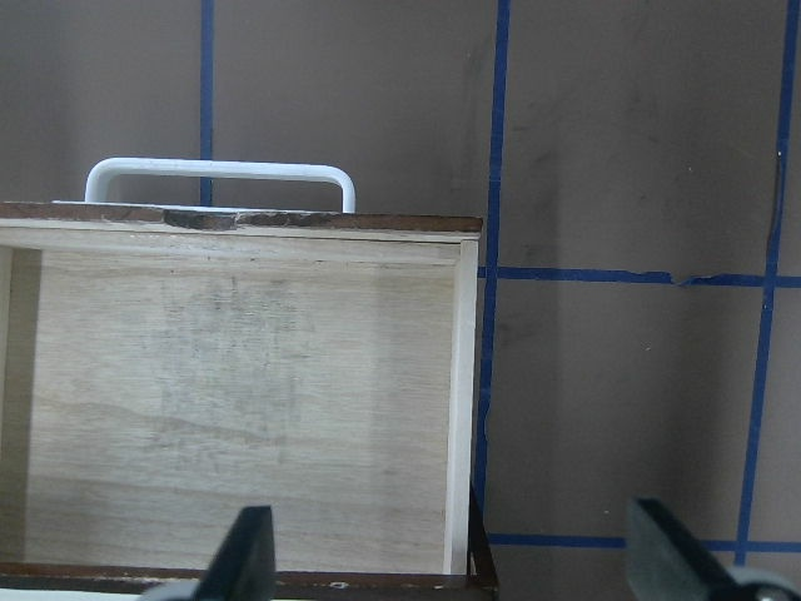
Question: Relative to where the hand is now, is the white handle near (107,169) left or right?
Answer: left

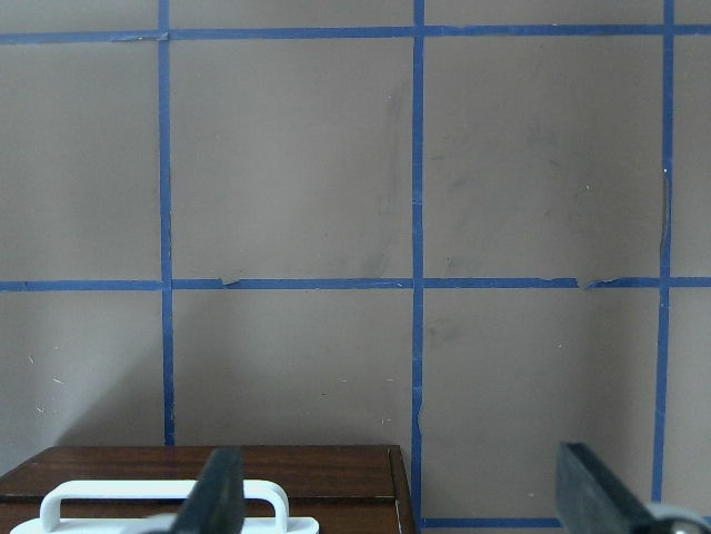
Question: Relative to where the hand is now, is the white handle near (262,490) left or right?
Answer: left

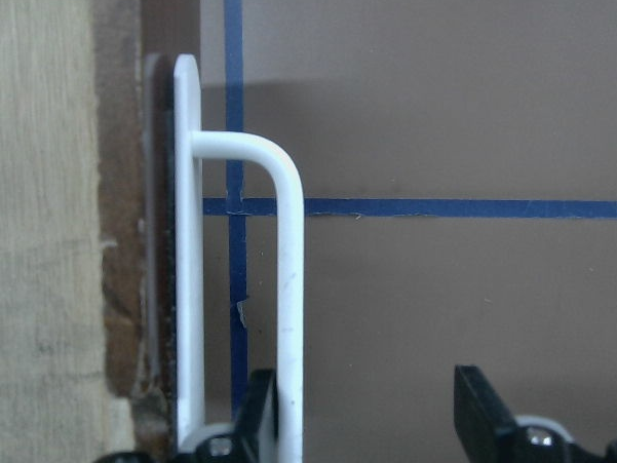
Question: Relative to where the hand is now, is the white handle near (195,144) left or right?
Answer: left

